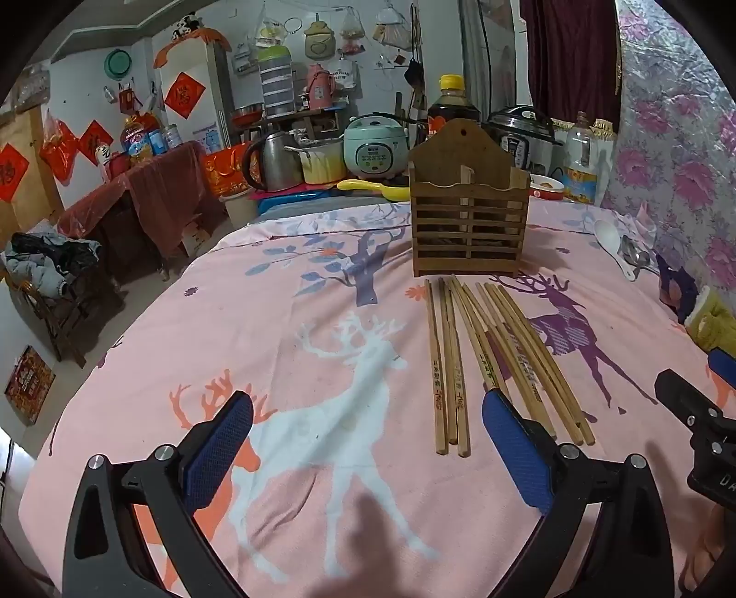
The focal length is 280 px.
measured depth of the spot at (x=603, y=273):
31.9 cm
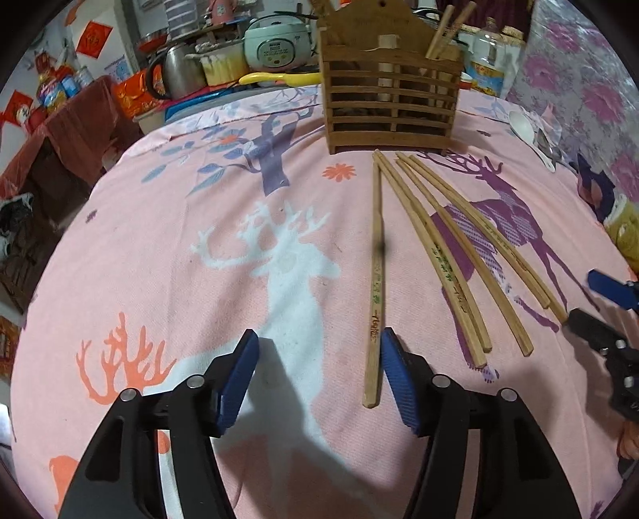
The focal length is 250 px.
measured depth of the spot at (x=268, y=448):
9.1 cm
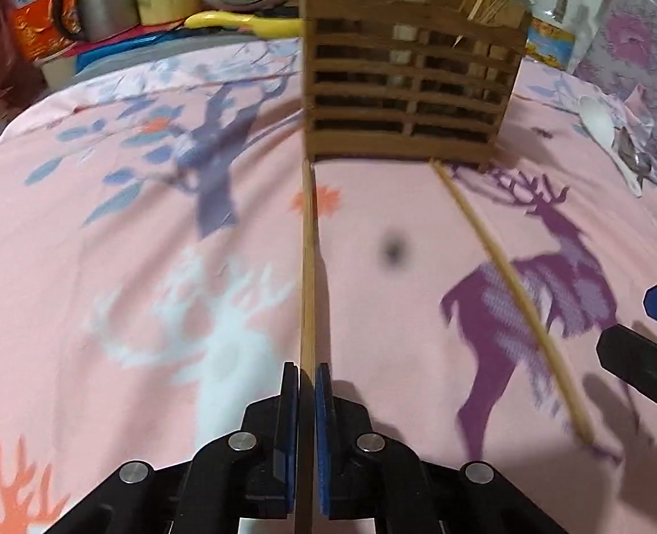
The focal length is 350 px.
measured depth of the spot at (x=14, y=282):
14.7 cm
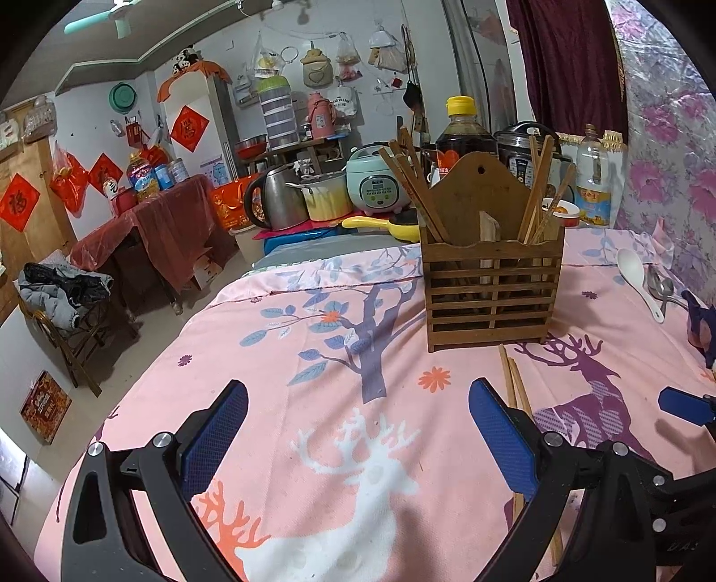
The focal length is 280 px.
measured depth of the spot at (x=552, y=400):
19.1 cm
